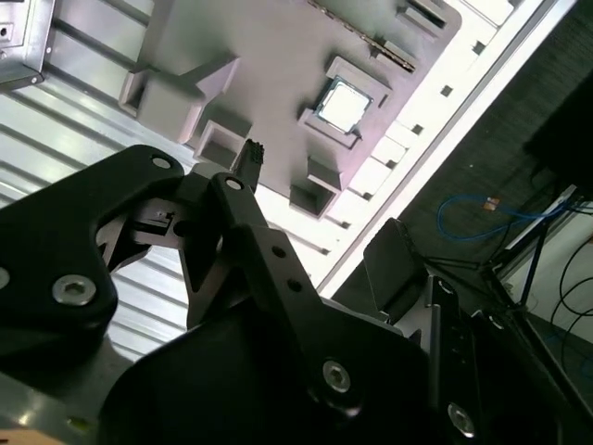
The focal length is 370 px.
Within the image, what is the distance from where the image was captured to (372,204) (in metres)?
0.379

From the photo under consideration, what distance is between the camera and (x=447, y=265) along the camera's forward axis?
55.53 inches

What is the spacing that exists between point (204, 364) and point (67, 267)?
0.030 meters

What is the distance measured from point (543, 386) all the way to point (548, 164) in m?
1.381

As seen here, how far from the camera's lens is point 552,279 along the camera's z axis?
1292 mm

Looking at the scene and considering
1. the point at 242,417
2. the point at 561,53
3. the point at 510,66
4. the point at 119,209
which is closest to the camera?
the point at 242,417

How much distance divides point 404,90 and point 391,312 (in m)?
0.241

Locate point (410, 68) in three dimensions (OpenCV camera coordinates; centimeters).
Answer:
(8.8, -11.7, 28.2)

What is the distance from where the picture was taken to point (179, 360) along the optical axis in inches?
2.45

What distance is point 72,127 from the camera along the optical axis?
0.349 m

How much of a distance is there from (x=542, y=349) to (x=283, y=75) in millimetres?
1060

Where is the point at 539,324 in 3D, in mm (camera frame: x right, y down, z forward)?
(947, 405, 1407)

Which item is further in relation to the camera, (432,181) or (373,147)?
(432,181)

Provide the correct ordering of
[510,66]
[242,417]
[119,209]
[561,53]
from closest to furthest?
[242,417]
[119,209]
[510,66]
[561,53]

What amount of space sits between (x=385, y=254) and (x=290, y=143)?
0.218 m

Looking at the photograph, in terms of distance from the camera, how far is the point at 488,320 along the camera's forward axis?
0.112 meters

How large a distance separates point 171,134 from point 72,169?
23.7cm

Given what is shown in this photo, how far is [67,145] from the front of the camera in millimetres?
358

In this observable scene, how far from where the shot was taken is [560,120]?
115.3 cm

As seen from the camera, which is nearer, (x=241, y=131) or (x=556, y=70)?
(x=241, y=131)

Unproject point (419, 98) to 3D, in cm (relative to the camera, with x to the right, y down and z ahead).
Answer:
(10.9, -10.7, 32.3)

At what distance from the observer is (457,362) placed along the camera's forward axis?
0.084 metres

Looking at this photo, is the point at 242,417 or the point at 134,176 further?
the point at 134,176
